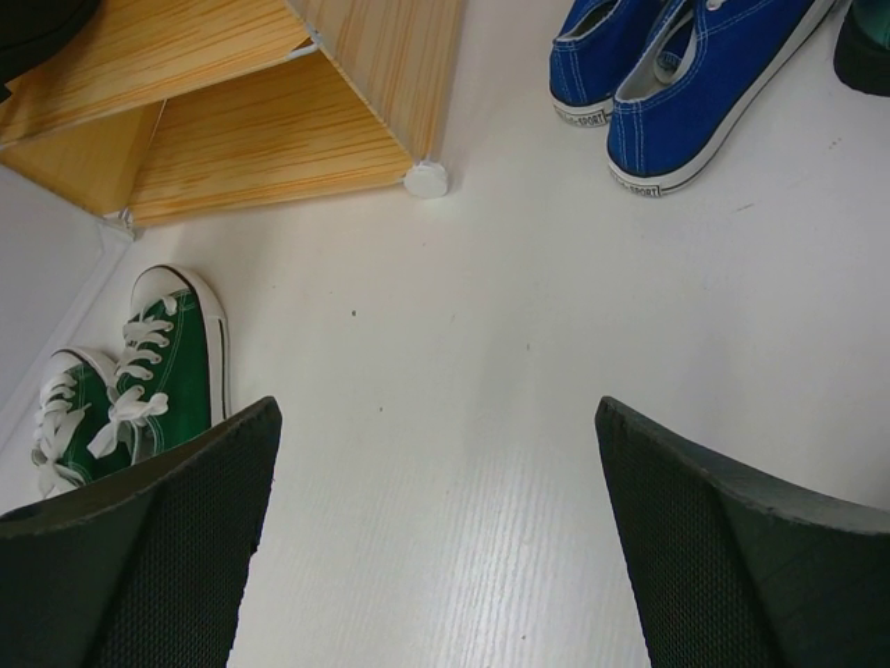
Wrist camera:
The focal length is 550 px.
Which way, right or left in the image, would the white round corner connector be shoved if the blue sneaker at column 672, row 121 were pushed straight into it? Answer: Left
If you traced a finger across the picture starting from its left side, would it hit the white round corner connector after the blue sneaker at column 672, row 121? Answer: No
Turn the image upside down: which of the blue sneaker at column 672, row 121 or the green sneaker at column 171, row 390 would now appear higher? Answer: The green sneaker
